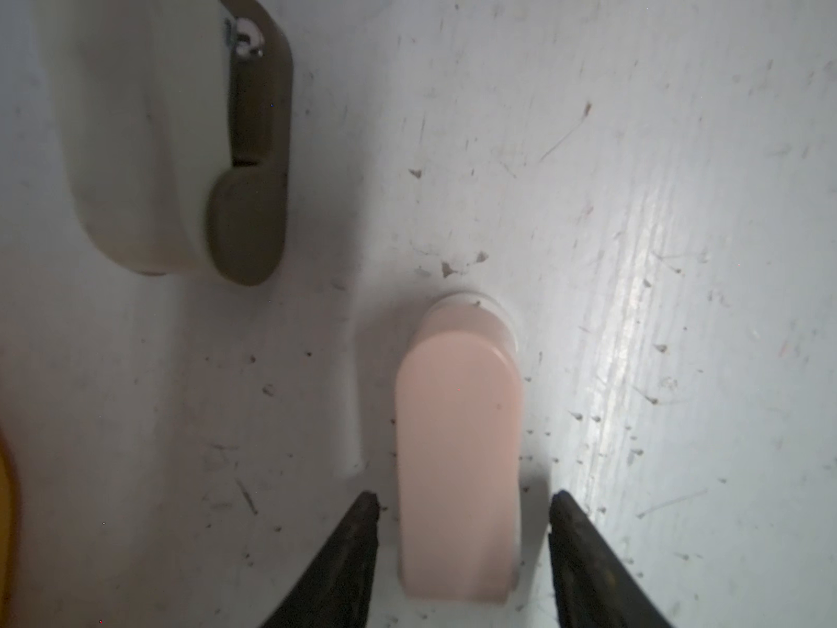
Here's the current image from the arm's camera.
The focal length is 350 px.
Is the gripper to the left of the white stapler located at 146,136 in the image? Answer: nope
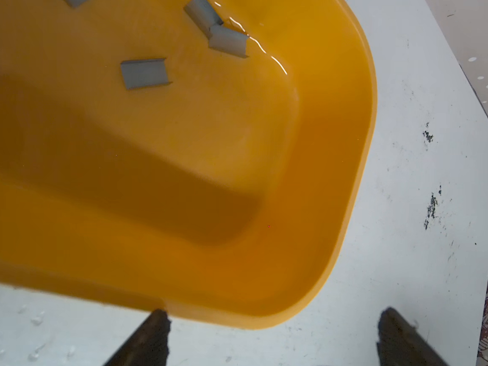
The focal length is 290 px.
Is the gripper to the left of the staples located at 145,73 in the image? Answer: nope
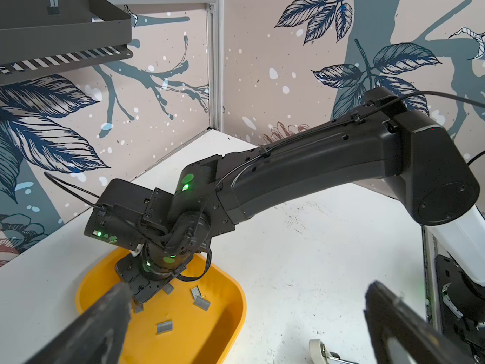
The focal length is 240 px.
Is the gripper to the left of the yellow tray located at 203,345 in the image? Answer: nope
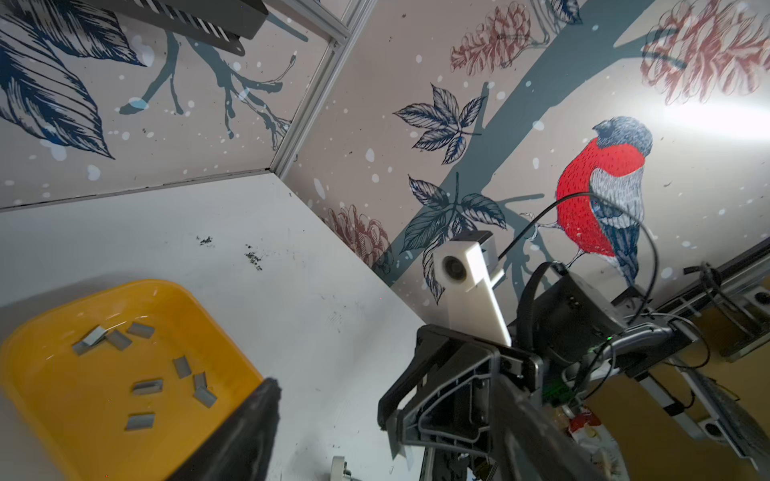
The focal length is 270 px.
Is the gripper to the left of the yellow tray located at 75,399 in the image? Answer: nope
